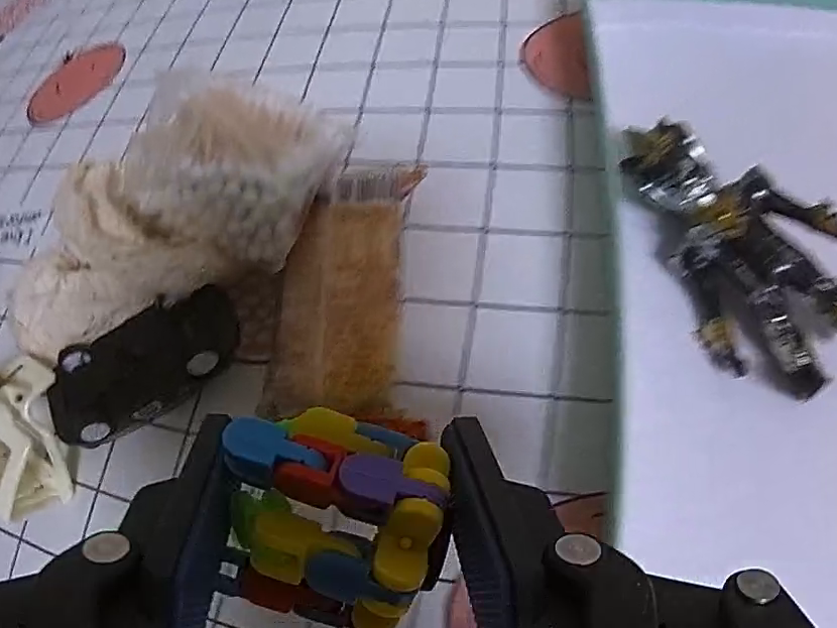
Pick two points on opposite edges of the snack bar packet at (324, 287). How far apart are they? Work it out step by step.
True size ~ 3.7 cm
Edge pixels: (282, 283), (400, 296)
Size in the image = sqrt((400 - 282)**2 + (296 - 283)**2) = 119 px
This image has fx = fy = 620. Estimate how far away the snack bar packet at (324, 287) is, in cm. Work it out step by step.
Distance from the camera = focal length * true size / size in the image = 620 * 3.7 / 119 = 19.3 cm
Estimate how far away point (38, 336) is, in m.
0.20
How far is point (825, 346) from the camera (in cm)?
15.0
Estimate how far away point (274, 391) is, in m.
0.18
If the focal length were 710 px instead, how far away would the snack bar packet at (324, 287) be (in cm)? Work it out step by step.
Distance from the camera = focal length * true size / size in the image = 710 * 3.7 / 119 = 22.1 cm
